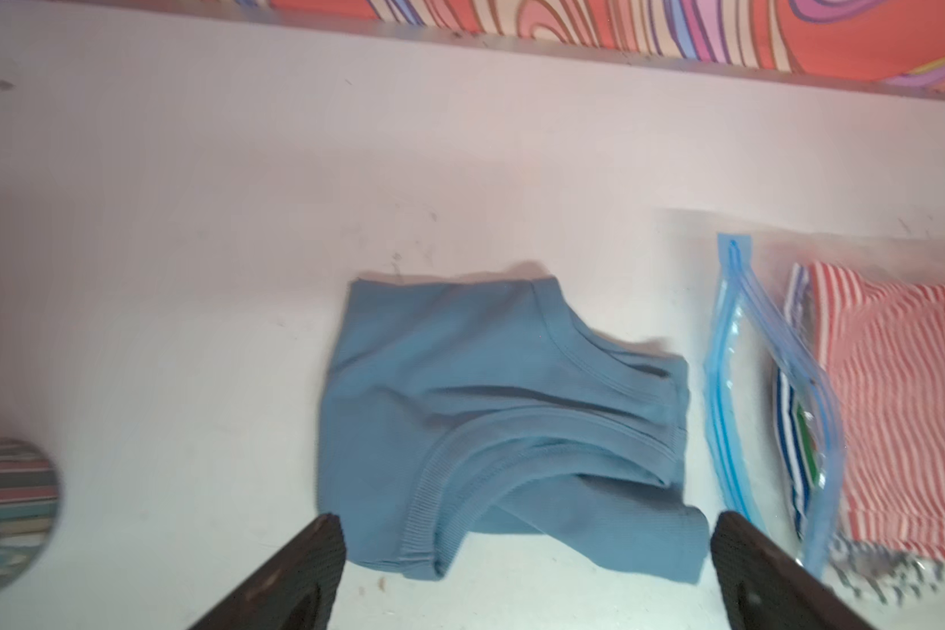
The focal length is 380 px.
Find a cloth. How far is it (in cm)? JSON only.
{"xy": [498, 422], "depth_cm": 25.1}
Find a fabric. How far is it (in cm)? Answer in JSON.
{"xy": [935, 353], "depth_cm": 32.4}
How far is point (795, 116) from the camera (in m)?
0.40
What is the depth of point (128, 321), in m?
0.26
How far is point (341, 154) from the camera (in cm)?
30.9
